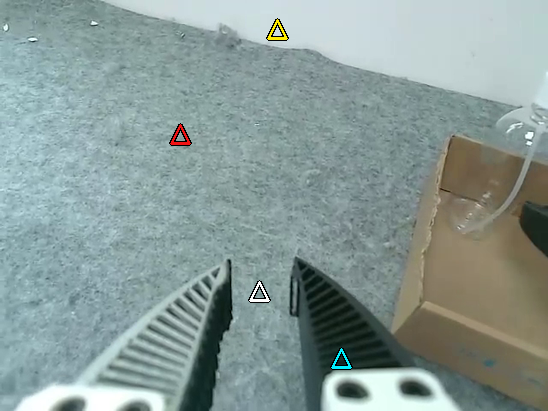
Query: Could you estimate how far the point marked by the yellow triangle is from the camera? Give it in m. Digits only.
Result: 0.409
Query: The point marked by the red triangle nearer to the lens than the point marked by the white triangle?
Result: no
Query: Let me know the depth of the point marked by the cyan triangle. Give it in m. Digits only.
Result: 0.092
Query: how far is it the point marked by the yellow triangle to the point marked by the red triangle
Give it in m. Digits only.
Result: 0.200
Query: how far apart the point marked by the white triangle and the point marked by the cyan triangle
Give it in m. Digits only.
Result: 0.132
